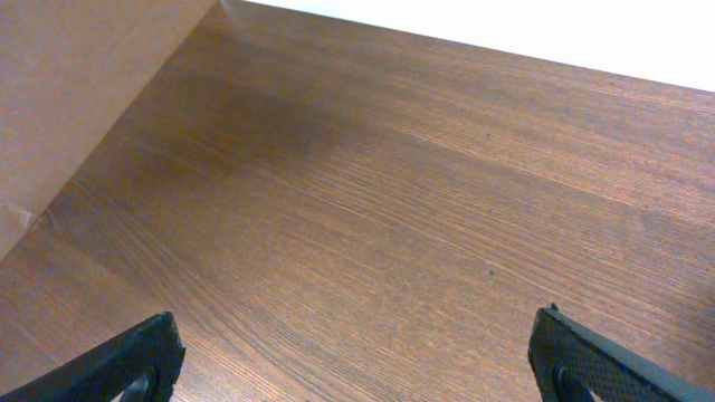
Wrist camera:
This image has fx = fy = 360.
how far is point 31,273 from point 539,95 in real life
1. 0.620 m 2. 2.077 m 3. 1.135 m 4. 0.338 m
1. 0.620 m
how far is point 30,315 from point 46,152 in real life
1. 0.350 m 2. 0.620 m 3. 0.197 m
3. 0.197 m
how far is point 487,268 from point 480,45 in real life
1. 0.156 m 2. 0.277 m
2. 0.277 m
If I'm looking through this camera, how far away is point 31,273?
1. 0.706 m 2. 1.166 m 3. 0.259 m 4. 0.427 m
4. 0.427 m
